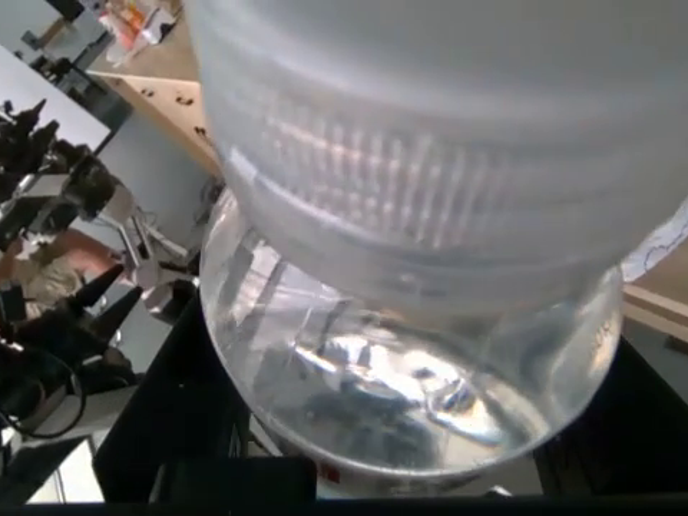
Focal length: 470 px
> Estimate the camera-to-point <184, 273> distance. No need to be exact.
about 7 feet
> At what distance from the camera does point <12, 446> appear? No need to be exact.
about 2 feet
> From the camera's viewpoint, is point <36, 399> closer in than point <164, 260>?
yep
